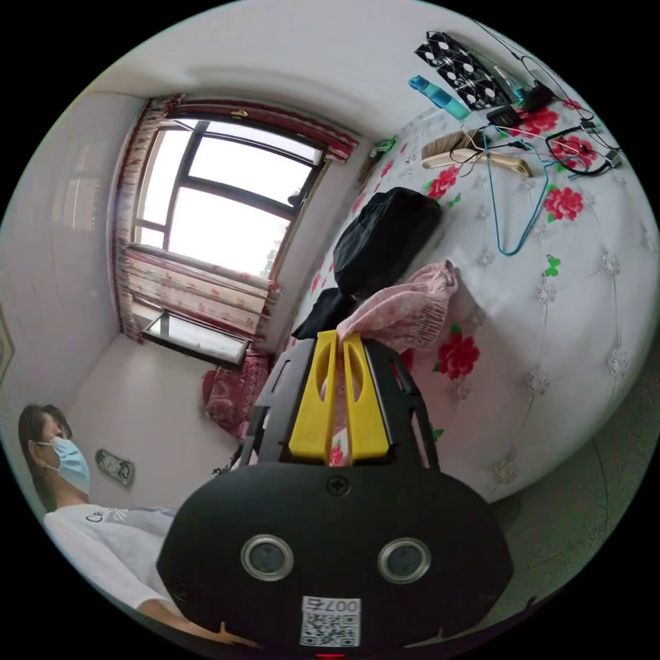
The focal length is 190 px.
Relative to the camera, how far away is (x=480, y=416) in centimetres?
24.2

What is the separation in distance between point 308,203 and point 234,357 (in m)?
2.286

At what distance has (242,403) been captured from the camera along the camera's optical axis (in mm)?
2322

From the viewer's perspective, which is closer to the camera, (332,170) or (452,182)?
(452,182)

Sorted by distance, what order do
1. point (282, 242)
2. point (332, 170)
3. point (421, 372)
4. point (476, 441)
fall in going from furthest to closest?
point (282, 242) → point (332, 170) → point (421, 372) → point (476, 441)

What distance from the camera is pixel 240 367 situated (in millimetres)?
2621

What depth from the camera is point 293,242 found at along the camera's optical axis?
1.943m

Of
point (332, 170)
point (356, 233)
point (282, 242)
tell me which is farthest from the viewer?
point (282, 242)

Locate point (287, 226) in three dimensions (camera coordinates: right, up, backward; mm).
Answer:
(-516, 1310, -2043)

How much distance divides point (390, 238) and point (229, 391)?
2.636 meters

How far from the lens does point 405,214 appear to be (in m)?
0.478

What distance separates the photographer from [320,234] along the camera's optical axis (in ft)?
6.273

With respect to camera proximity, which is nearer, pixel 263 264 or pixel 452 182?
pixel 452 182

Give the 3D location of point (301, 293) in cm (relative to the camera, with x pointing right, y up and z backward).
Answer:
(-35.7, 52.8, -226.2)

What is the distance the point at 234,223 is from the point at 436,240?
2.495m

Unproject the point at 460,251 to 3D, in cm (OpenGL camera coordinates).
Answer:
(31.3, 20.5, -37.8)

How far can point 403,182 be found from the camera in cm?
77.4

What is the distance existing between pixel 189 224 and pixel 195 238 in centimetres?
23.7

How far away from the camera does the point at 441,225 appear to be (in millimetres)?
460

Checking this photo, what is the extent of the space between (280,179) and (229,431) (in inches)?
132.37

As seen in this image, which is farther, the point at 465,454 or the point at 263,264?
the point at 263,264

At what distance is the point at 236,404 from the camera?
7.513 ft

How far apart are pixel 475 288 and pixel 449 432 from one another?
286 millimetres
